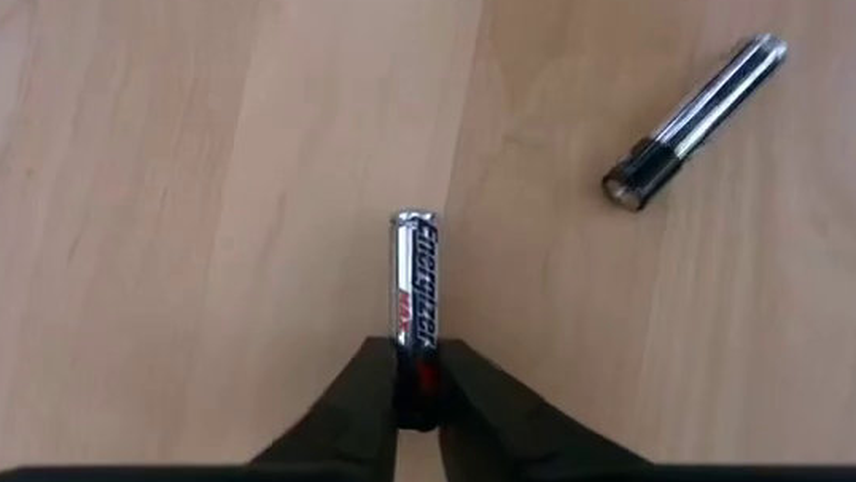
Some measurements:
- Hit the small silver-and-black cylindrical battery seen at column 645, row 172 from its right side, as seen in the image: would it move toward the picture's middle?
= yes
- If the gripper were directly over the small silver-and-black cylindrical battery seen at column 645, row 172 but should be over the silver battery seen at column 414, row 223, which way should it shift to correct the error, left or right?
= left
